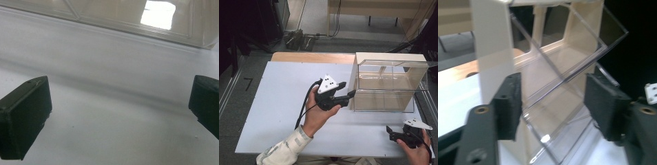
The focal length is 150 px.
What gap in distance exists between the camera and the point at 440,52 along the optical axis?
1.848 m

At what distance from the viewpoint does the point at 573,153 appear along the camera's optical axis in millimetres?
308

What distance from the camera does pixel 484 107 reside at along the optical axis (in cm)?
7.1

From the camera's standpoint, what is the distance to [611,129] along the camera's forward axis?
83 mm

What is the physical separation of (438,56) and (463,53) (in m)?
0.292

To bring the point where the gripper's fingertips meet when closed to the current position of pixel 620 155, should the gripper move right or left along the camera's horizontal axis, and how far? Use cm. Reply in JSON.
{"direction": "right", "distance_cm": 15.1}

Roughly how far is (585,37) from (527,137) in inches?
11.05

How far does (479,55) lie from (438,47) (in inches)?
87.92

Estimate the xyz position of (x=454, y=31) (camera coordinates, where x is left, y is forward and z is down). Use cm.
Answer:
(97.9, 150.3, -53.2)

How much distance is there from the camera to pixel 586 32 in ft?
1.251

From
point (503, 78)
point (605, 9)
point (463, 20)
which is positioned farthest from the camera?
point (463, 20)

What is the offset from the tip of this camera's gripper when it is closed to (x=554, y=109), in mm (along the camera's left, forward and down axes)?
(-15, 284, 70)

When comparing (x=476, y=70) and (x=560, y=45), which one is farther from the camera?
(x=476, y=70)

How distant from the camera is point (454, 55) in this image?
72.21 inches

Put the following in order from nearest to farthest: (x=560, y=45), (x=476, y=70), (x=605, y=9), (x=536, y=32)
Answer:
(x=536, y=32)
(x=605, y=9)
(x=560, y=45)
(x=476, y=70)

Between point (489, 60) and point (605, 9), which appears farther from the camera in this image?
point (605, 9)

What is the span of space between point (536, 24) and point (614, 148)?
31.3cm

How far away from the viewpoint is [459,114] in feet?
1.056

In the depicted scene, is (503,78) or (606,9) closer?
(503,78)

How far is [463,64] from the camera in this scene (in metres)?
0.502

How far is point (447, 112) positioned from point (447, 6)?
149.6 centimetres

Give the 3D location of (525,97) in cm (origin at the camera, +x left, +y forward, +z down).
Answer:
(3.1, 20.2, 2.0)

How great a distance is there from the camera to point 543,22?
307mm

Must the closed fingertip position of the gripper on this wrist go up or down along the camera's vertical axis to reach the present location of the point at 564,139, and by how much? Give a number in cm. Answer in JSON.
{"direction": "down", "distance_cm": 12.3}

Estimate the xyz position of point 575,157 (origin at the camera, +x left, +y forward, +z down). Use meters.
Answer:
(-0.055, 0.301, 0.150)

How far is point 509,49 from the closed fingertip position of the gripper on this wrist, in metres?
0.079

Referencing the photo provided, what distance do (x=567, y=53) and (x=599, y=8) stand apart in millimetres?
123
